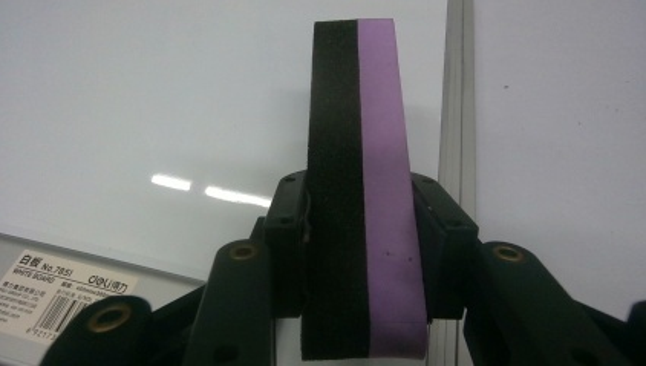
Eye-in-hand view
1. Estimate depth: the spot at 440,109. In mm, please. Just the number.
189
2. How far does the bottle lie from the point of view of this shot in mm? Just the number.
can't see any bottle
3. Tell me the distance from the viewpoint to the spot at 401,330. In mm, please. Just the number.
76
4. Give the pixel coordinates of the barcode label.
58,293
